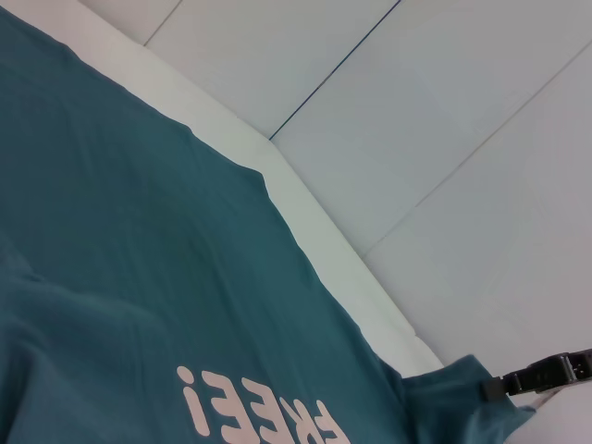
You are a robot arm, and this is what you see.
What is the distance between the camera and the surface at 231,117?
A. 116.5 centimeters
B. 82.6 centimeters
A
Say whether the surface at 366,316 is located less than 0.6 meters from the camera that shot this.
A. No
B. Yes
A
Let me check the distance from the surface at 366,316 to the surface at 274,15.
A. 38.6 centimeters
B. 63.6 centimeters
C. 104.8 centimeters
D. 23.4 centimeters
B
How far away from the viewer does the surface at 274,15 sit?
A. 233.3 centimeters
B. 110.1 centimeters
B
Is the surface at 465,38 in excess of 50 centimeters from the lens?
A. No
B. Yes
B
